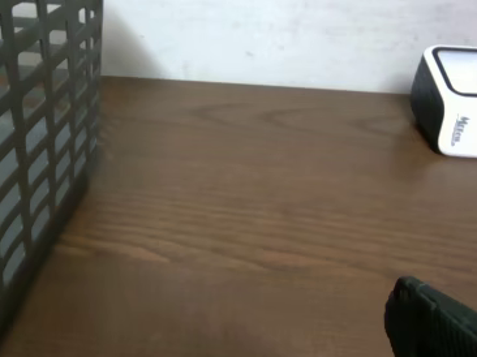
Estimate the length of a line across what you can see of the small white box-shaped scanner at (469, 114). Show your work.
Physical size ≈ 12.4 cm
Endpoints: (467, 157), (473, 49)
Size in pixels = √((473 − 467)² + (157 − 49)²) = 108 px
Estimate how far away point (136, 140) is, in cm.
47.4
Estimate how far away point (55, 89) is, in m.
0.26
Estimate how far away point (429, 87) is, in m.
0.47
